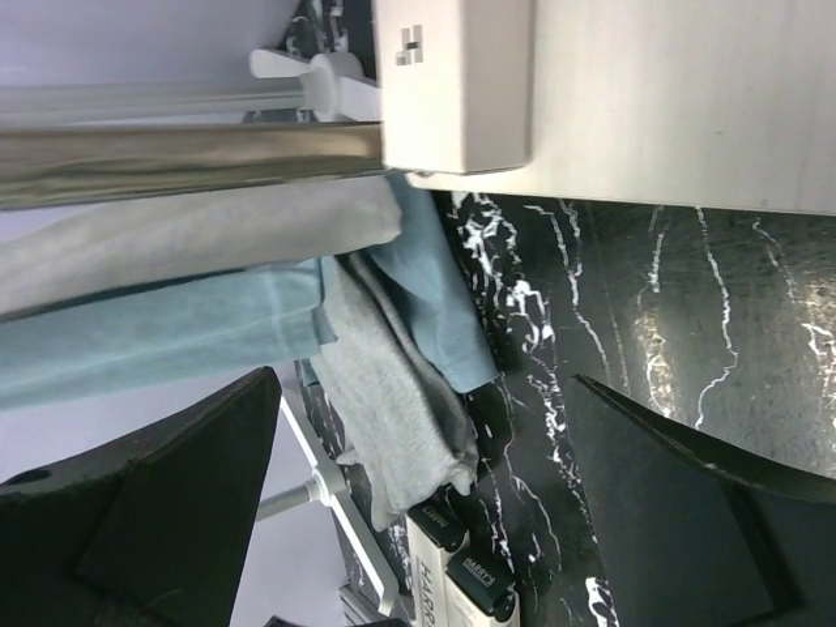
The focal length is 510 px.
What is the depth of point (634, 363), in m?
0.26
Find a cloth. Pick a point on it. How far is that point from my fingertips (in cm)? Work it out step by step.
Where the fingertips would meet: at (417, 385), depth ≈ 14.9 cm
Cloth: at (410, 434), depth ≈ 41.0 cm
Forward = object depth - fingertip depth = 41.0 - 14.9 = 26.1 cm
Right of the fingertips ≈ -0.8 cm
Down from the fingertips ≈ 7.3 cm
Straight-line distance = √(forward² + right² + down²) = √(26.1² + (-0.8)² + 7.3²) = 27.1 cm
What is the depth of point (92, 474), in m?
0.07
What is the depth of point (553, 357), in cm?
30.3
